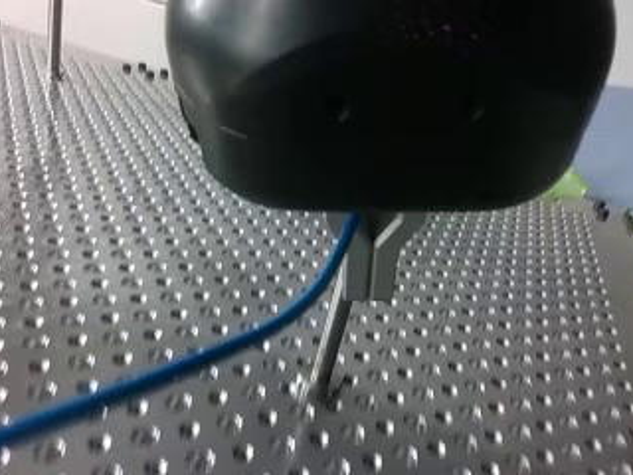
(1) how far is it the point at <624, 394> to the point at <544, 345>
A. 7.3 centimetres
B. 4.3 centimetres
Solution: B. 4.3 centimetres
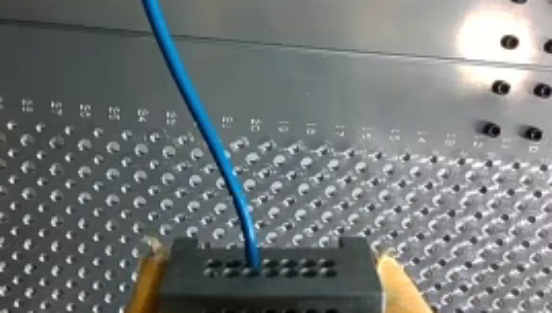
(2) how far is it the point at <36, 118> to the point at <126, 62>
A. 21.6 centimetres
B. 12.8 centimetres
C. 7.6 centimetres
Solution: C. 7.6 centimetres
